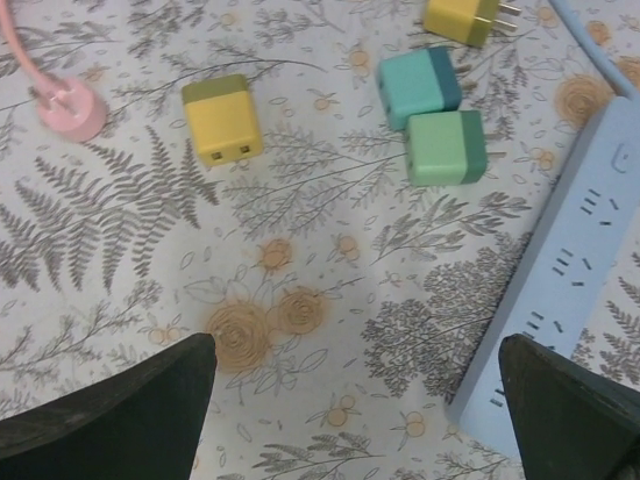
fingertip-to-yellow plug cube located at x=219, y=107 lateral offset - left: 8.4 centimeters
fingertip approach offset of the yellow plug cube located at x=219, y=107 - 19.4 centimeters
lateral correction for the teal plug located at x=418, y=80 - right: 3.7 centimeters
